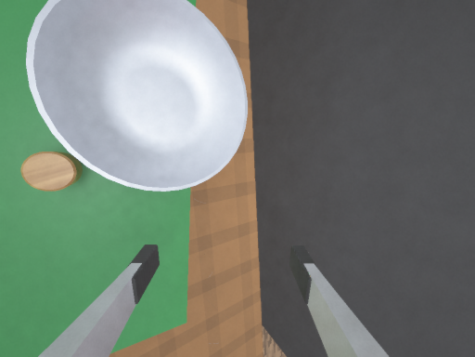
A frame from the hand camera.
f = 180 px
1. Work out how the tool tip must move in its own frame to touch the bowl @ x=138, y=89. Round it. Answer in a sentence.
Expressed in the hand's own frame, the displacement to the bowl @ x=138, y=89 is 8 cm to the left, 11 cm up and 7 cm forward.
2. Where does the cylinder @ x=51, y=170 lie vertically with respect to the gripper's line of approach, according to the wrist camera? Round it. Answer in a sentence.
In the gripper's frame, the cylinder @ x=51, y=170 sits relative to its pointing line, up or down, at 5 cm up.
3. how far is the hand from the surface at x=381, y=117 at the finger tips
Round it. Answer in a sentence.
Right now, the surface at x=381, y=117 is 44 cm from the gripper tips.
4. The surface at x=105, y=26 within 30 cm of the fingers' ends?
yes
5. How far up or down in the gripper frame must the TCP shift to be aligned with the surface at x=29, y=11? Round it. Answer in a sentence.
In the end effector frame, the vertical misalignment between the approach axis and the surface at x=29, y=11 is 16 cm up.
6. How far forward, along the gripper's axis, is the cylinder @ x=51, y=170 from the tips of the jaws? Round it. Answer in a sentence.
Depth-wise, along the approach, the cylinder @ x=51, y=170 lies in front of the fingers by 2 cm.
